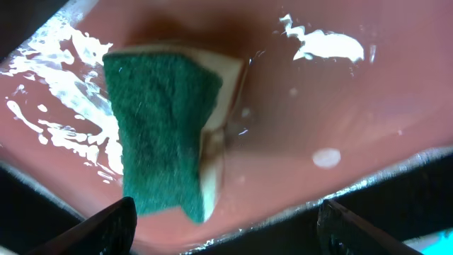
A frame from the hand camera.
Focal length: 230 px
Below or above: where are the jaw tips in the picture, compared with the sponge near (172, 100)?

below

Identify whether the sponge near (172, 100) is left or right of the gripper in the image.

left

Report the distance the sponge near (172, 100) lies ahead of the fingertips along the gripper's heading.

0.6in

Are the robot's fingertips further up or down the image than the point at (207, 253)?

up

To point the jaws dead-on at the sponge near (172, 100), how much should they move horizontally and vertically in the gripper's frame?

left 0.8in; up 1.6in

